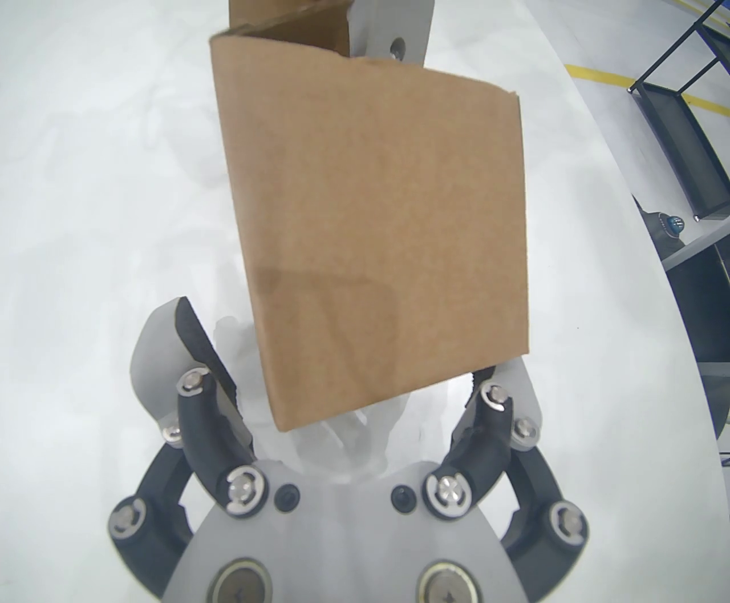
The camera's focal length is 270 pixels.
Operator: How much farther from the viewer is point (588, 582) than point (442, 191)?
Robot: approx. 60mm
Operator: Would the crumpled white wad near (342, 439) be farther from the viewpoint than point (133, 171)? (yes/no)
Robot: no
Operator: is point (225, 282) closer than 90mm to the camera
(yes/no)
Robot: no
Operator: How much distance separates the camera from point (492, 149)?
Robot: approx. 78mm
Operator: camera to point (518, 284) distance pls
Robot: approx. 85mm
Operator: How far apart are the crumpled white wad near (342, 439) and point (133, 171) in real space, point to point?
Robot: approx. 200mm
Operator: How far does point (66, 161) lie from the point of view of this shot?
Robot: approx. 154mm
